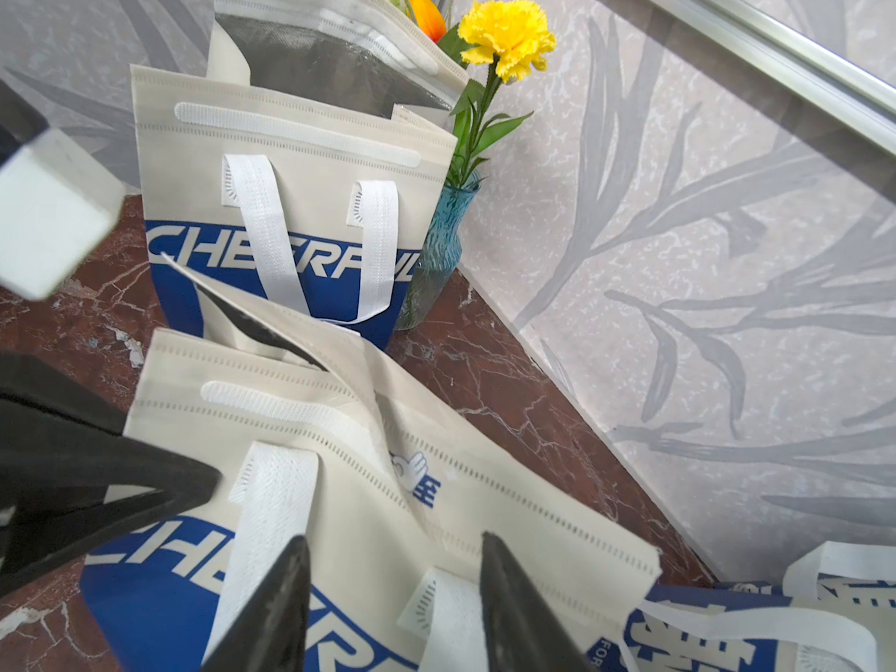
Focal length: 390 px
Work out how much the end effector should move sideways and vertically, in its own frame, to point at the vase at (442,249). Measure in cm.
Aligning the claw with the vase at (442,249) in the gripper frame takes 5.3 cm to the right and 3.4 cm down.
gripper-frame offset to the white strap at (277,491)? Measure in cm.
In the end effector's own frame, reaching the white strap at (277,491) takes a move of 4.7 cm to the left, 3.5 cm down and 4.8 cm forward.
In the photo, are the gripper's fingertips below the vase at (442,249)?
Yes.
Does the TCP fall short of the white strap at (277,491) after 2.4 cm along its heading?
yes
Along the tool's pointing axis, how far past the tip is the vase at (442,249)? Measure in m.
Around 0.378 m forward.
